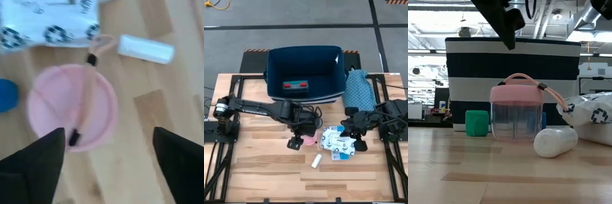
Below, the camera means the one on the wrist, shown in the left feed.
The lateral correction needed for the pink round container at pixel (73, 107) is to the left.
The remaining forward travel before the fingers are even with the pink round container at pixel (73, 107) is 7.6 centimeters.
